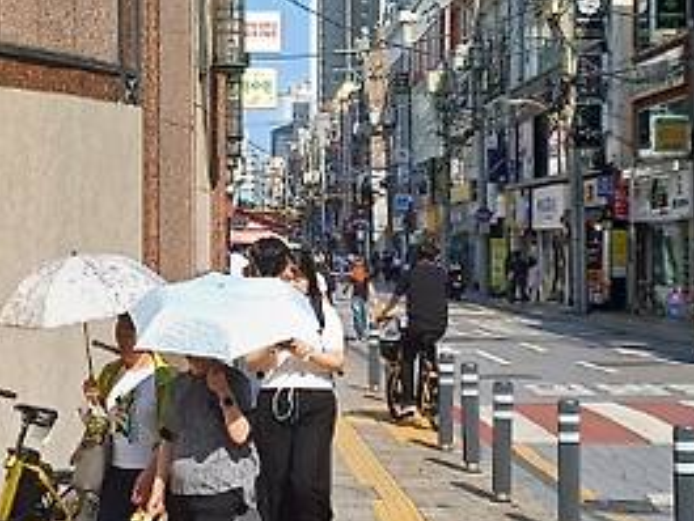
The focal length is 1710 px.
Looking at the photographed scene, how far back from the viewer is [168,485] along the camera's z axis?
7.66 meters

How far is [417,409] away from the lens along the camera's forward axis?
751 inches

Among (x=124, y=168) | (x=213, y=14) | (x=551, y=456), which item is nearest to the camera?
(x=124, y=168)

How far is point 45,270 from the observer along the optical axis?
935 centimetres

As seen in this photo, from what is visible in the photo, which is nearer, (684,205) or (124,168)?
(124,168)

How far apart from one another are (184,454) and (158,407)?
24.3 inches

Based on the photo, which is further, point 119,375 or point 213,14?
point 213,14

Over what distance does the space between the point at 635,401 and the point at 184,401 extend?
14.9 metres

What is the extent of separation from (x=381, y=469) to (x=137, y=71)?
14.2 feet

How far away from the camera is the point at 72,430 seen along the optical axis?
12.1m

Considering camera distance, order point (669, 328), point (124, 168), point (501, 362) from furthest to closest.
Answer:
point (669, 328) > point (501, 362) > point (124, 168)

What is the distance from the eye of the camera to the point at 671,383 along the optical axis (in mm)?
24844

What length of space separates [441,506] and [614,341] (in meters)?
24.2

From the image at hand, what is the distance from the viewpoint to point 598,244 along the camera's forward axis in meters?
57.8

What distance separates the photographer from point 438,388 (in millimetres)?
17796

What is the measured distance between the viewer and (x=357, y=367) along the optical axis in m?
28.5

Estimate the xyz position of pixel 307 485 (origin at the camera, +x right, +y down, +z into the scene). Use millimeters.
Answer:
(-229, 1313, 9917)

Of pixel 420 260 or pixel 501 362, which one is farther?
pixel 501 362

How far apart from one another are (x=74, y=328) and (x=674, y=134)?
36.5 metres

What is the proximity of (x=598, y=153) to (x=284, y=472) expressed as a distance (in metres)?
49.4

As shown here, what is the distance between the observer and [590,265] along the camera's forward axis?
58.0 m

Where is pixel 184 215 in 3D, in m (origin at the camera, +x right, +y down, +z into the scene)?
(-1.72, -0.47, 18.09)

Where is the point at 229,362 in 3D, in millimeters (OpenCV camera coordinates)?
(-519, 450, 7506)
